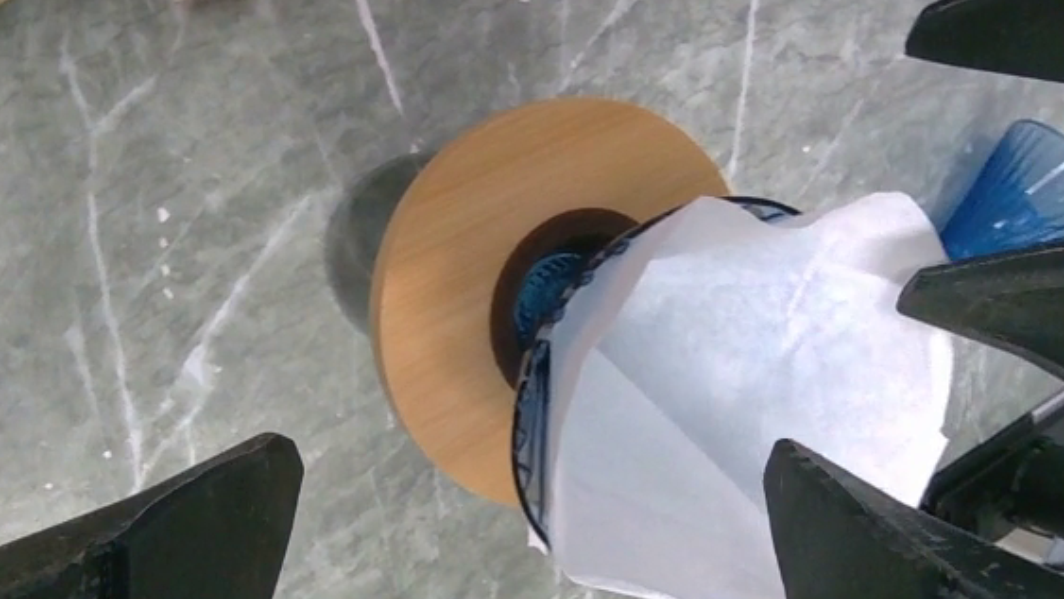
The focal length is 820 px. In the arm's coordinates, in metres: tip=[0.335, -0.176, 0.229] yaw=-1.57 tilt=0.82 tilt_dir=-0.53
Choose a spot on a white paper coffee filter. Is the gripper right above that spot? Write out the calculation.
White paper coffee filter: at (745, 390)
Where the gripper would land: (527, 452)
Error right in the image ~ 0.036 m
Error up in the image ~ 0.011 m
Image right, in the arm's axes = (cos(yaw), sin(yaw)) = (cos(-1.57), sin(-1.57)) = (0.001, -1.000)
Image up, in the arm's axes = (-sin(yaw), cos(yaw)) = (1.000, 0.001)
Move = error right * image right + error up * image up = 0.036 * (0.001, -1.000) + 0.011 * (1.000, 0.001) = (0.011, -0.036) m
Goal = tip + move = (0.335, -0.176) + (0.011, -0.036) = (0.346, -0.212) m
Distance to move = sqrt(0.011**2 + (-0.036)**2) = 0.038 m
Lined up (within 0.02 m)? 0.038 >= 0.02, so no
